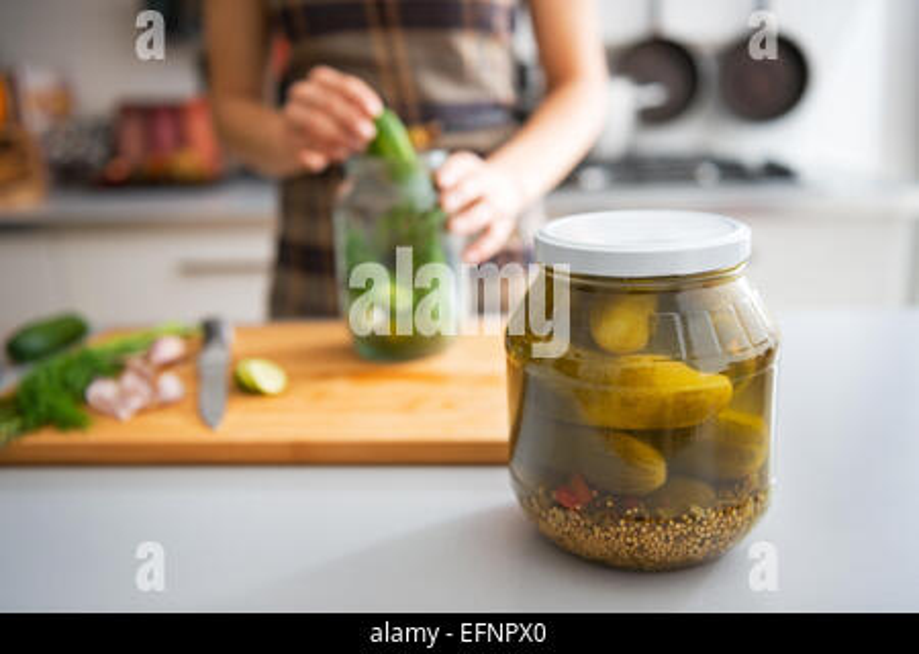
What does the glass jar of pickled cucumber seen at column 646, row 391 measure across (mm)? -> Close to 121 millimeters.
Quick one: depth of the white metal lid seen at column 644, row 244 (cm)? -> I'd estimate 61.9 centimeters.
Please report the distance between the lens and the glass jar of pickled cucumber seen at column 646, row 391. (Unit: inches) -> 24.6 inches, roughly.
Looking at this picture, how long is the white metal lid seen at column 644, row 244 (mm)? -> around 98 millimeters
